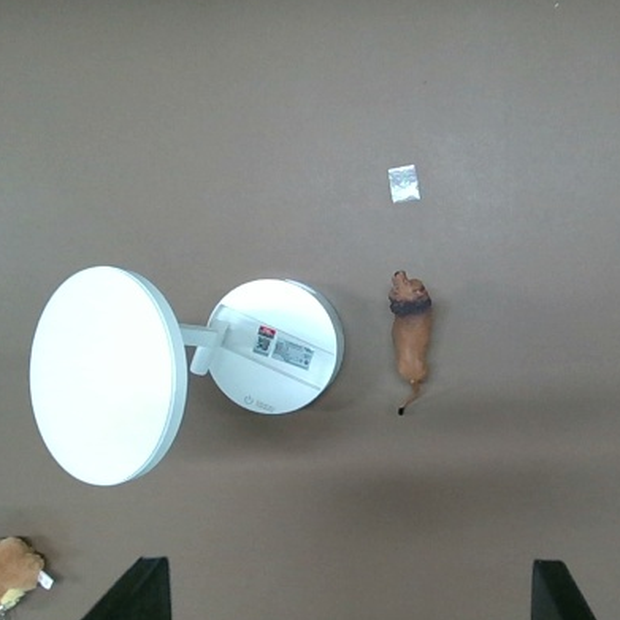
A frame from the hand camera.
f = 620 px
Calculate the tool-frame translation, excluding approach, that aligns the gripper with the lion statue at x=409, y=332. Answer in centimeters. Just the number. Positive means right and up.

(2.4, 4.1)

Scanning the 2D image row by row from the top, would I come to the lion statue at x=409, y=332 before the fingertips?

yes

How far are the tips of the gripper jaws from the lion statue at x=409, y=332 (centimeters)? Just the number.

33.6

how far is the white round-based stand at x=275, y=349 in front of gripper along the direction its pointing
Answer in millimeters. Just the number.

373

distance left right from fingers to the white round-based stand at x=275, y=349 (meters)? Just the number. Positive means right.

-0.092

